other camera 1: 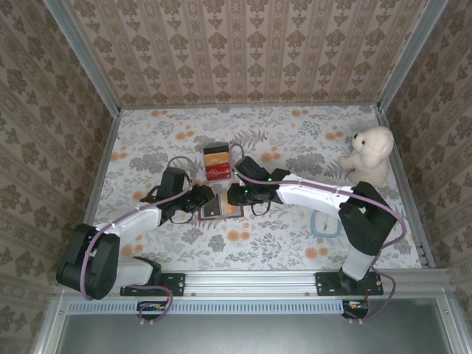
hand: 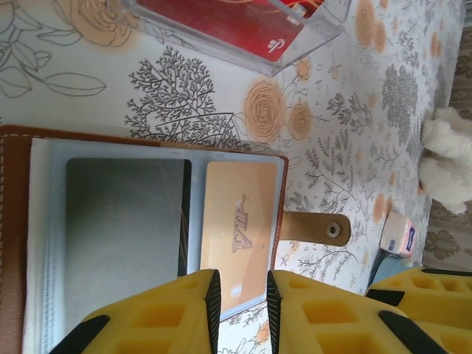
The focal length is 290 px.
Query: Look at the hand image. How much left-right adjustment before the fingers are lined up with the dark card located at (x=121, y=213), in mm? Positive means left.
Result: 48
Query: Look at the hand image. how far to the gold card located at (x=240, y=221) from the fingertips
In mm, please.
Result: 71
